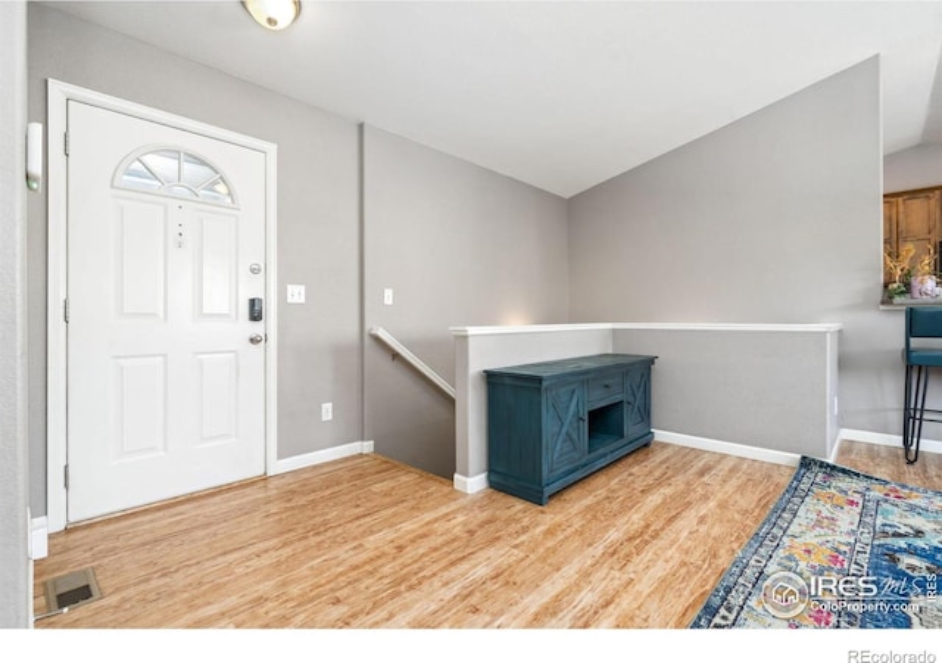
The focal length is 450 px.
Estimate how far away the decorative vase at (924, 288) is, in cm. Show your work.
Endpoints: (910, 287), (941, 287)
Real size ≈ 22.7 cm
Size in the image = 941 - 910 = 31 px
Distance from the camera = focal length · real size / size in the image = 450 · 22.7 / 31 = 329.5 cm
